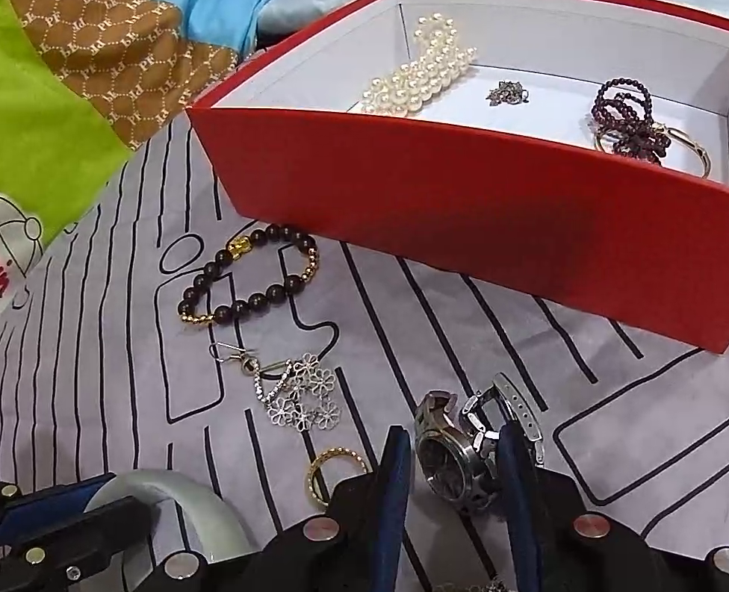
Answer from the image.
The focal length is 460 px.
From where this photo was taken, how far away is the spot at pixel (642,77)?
21.8 cm
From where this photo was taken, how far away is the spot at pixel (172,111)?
43.2 cm
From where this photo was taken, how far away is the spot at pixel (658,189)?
9.5 cm
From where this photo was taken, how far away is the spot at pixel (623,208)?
10.6 cm
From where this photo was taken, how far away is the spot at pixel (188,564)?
6.8 cm
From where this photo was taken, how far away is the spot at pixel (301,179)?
17.8 cm
